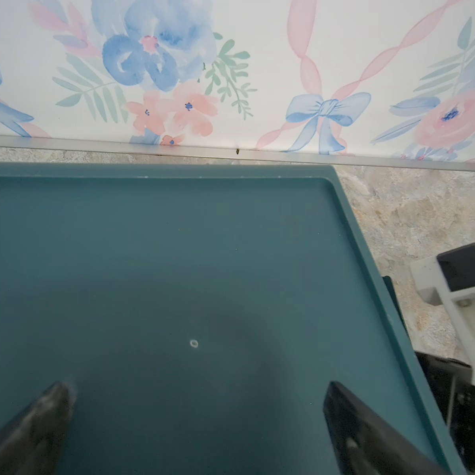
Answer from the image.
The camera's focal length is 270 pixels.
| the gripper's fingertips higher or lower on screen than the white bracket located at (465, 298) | Lower |
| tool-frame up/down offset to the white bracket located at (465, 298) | 1.2in down |
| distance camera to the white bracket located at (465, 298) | 7.5in |
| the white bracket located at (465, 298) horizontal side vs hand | Right |
